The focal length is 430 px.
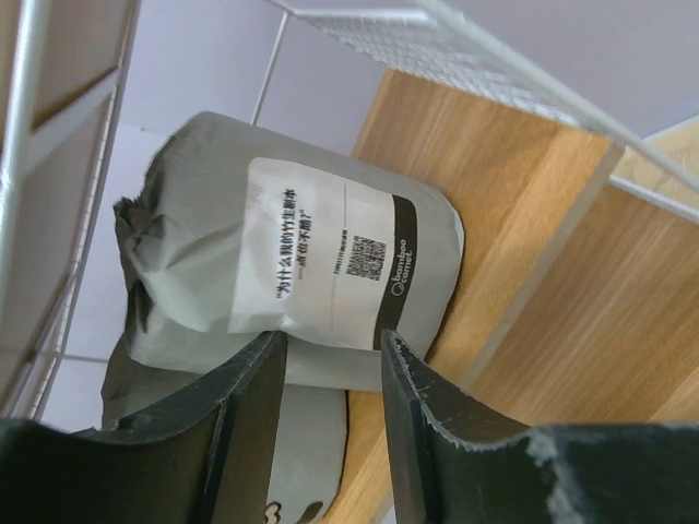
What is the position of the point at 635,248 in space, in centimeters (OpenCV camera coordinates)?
(23.2, -1.4, 35.1)

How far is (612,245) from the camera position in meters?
0.368

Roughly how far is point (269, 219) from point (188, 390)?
0.061 m

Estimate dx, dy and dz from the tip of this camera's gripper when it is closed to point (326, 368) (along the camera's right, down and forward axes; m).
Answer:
(-0.004, 0.016, 0.018)

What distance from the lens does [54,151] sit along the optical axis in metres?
0.127

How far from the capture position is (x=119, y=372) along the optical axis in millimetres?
188

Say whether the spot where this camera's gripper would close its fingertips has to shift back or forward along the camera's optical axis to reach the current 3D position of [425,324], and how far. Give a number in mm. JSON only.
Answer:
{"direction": "forward", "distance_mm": 23}

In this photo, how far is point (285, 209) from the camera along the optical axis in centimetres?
13.7

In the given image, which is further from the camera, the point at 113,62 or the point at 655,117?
the point at 655,117

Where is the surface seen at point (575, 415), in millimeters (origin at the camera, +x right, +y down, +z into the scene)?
(188, 129, 364)

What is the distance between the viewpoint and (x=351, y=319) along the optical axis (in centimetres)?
15.2

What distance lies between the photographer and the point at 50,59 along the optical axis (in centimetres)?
9.8

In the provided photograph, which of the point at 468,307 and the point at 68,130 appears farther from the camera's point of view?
the point at 468,307

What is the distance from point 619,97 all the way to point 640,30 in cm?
6.7

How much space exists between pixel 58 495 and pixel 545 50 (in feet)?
1.230

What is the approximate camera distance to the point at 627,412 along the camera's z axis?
0.329 meters

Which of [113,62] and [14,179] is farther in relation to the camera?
[113,62]

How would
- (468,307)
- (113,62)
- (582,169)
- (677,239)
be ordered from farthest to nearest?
(677,239) > (113,62) > (468,307) > (582,169)

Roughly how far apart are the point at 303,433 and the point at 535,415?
0.890 feet

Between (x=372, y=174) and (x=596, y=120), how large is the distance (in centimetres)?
7.9

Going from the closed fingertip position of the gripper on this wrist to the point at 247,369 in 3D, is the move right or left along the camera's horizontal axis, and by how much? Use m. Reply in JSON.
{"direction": "left", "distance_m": 0.018}

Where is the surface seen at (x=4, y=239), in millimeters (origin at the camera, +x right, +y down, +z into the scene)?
(-85, -6, 102)

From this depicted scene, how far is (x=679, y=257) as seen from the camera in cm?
32.0

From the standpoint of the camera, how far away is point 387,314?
0.159 metres

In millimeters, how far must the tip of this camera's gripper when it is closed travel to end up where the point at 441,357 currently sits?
54

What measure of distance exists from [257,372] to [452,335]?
0.098 m

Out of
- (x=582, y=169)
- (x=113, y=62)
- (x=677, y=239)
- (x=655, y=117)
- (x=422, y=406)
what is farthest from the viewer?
(x=655, y=117)
